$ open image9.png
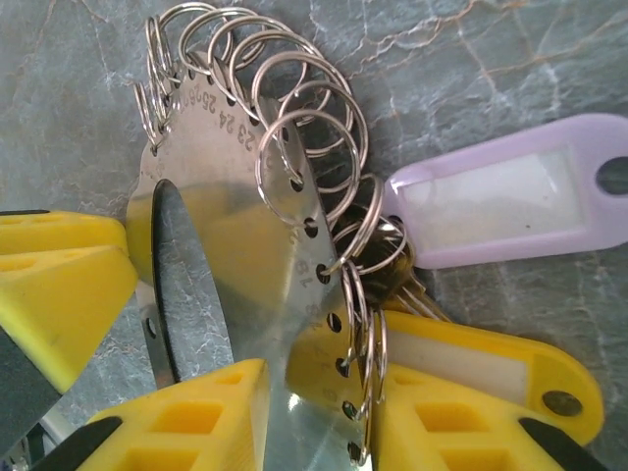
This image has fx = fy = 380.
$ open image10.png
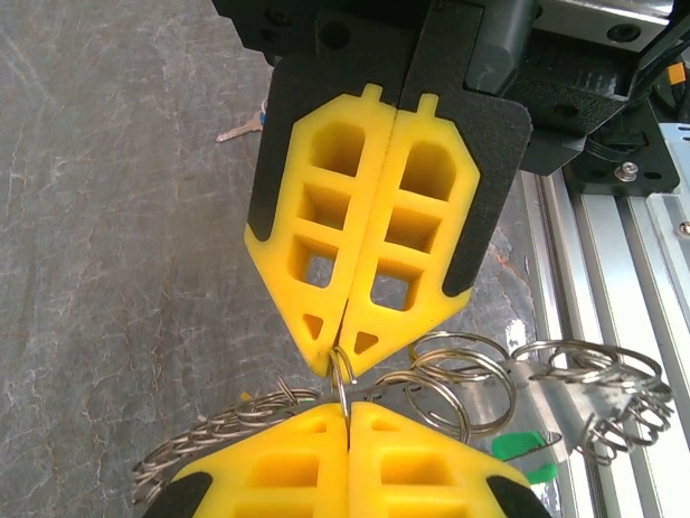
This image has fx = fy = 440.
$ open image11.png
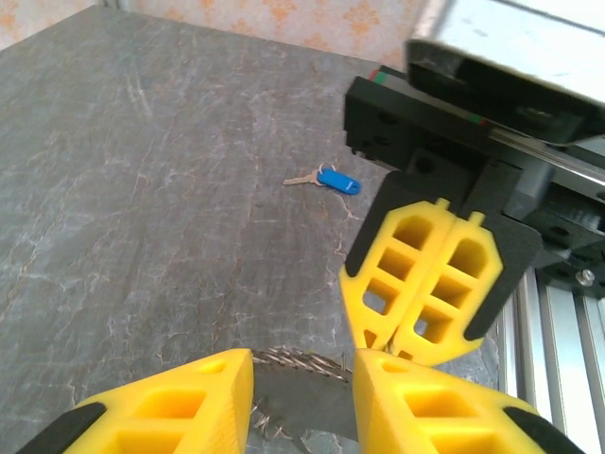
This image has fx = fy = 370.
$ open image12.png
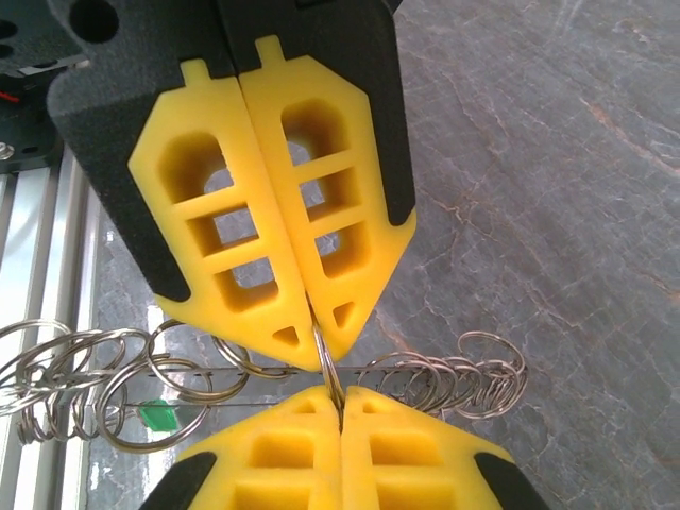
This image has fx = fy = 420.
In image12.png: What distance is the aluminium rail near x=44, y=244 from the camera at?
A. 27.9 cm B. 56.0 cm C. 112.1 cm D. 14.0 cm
A
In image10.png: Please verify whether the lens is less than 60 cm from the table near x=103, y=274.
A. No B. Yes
B
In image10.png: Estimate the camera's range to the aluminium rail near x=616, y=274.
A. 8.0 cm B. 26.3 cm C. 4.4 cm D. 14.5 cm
B
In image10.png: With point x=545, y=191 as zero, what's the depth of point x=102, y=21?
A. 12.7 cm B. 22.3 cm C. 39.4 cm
A
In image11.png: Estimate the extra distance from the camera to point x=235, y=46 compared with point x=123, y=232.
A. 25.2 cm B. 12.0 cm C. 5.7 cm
A
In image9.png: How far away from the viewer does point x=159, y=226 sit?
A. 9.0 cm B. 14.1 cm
B
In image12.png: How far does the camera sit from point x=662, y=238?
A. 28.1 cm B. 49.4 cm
A
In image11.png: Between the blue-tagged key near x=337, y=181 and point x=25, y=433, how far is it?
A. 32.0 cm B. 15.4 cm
A
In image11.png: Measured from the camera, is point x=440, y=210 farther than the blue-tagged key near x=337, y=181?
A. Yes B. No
B
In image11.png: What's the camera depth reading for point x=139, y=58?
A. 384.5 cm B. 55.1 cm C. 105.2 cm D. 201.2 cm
B
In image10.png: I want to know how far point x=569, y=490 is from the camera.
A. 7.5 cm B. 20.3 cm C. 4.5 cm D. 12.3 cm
B
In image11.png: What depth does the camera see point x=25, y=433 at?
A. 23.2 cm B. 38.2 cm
A
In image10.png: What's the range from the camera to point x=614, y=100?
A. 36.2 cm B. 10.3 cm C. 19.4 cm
B
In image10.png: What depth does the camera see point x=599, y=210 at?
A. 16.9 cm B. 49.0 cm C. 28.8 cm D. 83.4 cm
C
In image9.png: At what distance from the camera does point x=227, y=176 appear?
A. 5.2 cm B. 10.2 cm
B
